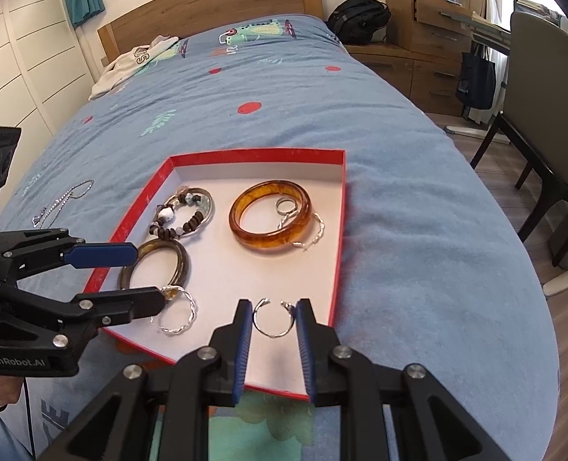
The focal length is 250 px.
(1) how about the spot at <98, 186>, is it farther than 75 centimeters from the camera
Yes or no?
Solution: No.
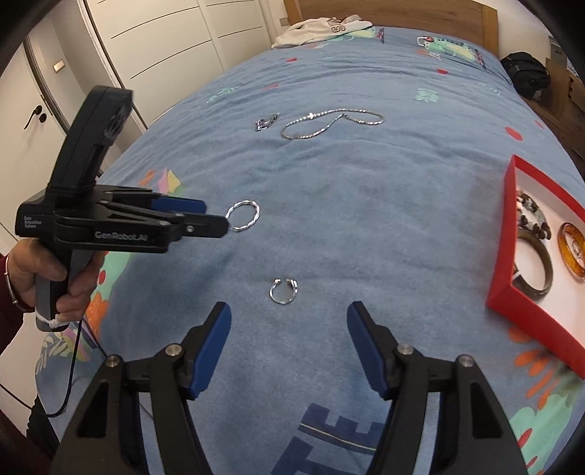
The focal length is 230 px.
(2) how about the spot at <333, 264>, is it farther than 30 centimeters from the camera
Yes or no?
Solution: No.
